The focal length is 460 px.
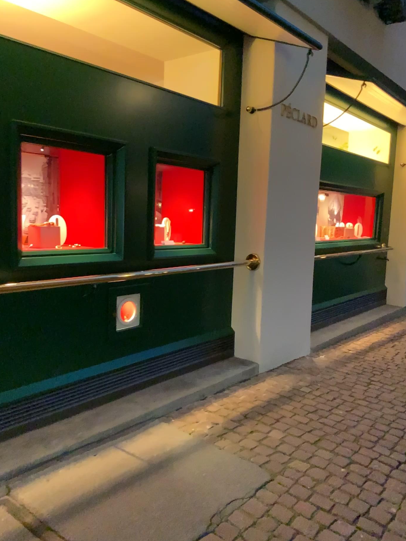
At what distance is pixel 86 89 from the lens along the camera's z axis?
9.16 feet

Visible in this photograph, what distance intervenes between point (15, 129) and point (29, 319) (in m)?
1.05

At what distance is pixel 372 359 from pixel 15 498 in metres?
3.66

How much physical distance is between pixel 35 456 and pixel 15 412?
0.31 m

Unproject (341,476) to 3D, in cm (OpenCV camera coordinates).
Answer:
(75, 112, 253)

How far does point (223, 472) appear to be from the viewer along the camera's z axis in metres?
2.46

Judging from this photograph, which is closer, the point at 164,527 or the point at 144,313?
the point at 164,527

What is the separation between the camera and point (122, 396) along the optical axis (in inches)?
125

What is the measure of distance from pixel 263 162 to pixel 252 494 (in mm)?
2606

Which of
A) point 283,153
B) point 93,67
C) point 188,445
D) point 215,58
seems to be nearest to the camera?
point 188,445

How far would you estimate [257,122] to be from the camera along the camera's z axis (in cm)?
392

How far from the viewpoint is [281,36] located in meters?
3.22

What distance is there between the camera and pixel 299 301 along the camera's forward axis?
15.3ft

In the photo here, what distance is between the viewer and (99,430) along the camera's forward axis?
2770mm

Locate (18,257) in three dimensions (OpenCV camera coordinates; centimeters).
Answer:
(-103, -7, 258)

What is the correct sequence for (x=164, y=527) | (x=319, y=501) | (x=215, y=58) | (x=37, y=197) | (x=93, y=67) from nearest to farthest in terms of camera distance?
(x=164, y=527), (x=319, y=501), (x=93, y=67), (x=37, y=197), (x=215, y=58)

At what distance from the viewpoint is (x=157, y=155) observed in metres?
3.35

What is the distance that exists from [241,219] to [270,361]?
1.31m

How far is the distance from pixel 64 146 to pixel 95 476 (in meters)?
1.84

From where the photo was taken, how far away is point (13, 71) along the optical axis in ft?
7.90

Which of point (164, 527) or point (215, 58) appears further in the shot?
point (215, 58)

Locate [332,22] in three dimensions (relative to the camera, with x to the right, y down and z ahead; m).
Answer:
(1.29, -2.47, 4.63)
